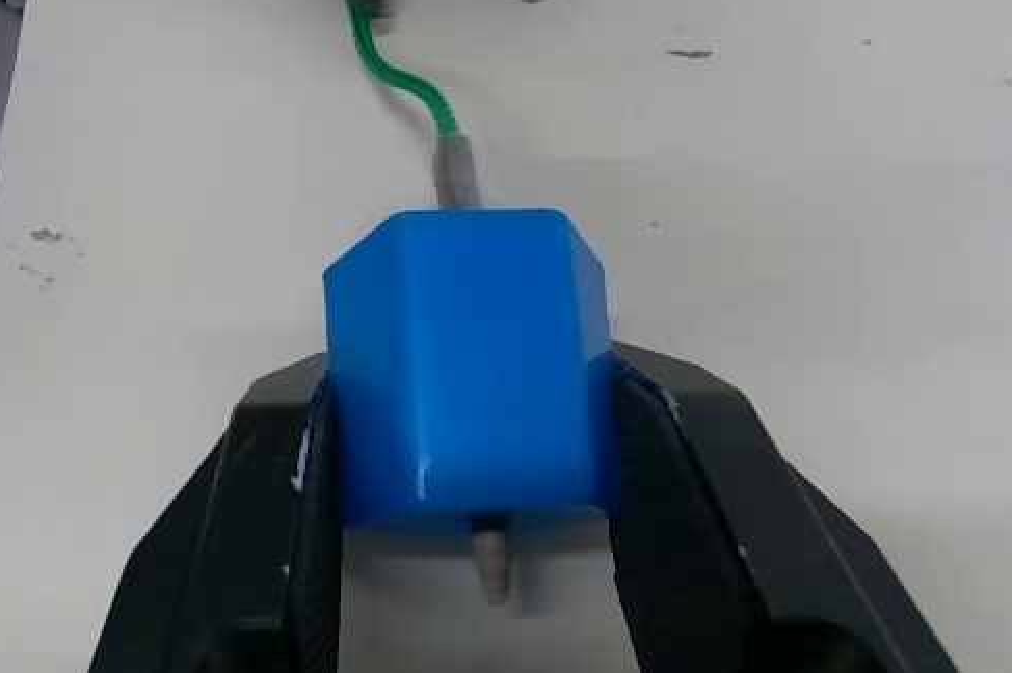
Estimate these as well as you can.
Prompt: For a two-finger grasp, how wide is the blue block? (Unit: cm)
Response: 3.0cm.

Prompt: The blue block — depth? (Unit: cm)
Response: 7.8cm.

